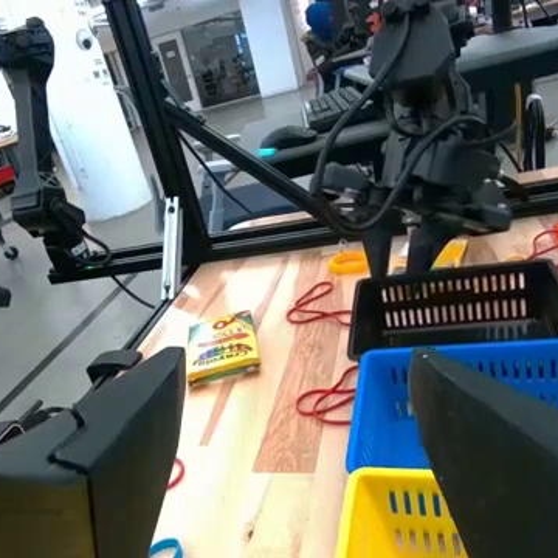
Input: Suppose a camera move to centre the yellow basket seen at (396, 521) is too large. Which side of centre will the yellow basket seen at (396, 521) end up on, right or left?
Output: left
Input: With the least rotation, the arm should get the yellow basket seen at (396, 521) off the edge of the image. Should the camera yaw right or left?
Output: left
